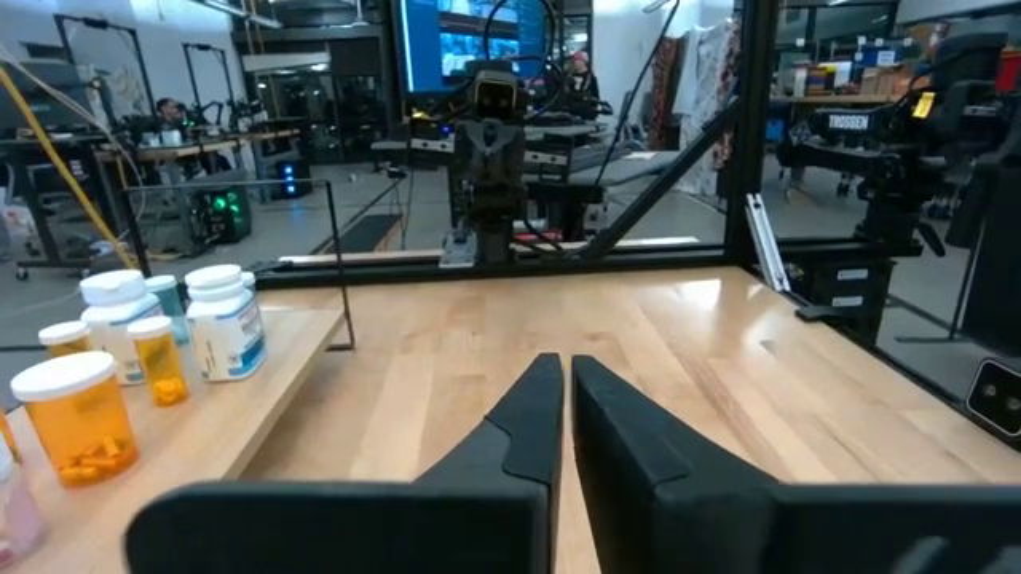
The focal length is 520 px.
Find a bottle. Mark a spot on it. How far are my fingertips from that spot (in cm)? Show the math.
Where the fingertips would meet: at (562, 382), depth ≈ 11.0 cm
Bottle: at (115, 295), depth ≈ 38.0 cm
Ahead = object depth − fingertip depth = 38.0 − 11.0 = 27.0 cm
Right of the fingertips ≈ -30.7 cm
Down from the fingertips ≈ -1.6 cm
Straight-line distance = √(ahead² + right² + down²) = √(27.0² + (-30.7)² + (-1.6)²) = 40.9 cm
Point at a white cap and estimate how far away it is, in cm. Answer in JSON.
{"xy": [69, 373], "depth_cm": 27.7}
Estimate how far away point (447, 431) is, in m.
0.403
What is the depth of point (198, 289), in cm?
37.8
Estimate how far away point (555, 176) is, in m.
0.598
